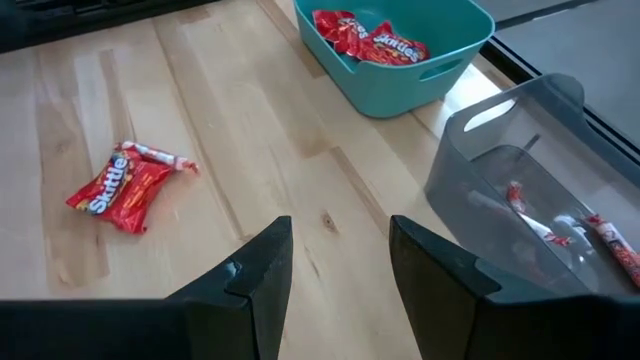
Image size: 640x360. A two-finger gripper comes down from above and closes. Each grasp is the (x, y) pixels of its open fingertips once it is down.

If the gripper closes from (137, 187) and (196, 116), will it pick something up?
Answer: No

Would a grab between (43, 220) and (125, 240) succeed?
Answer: No

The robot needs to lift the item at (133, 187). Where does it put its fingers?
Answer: [[94, 175], [169, 197]]

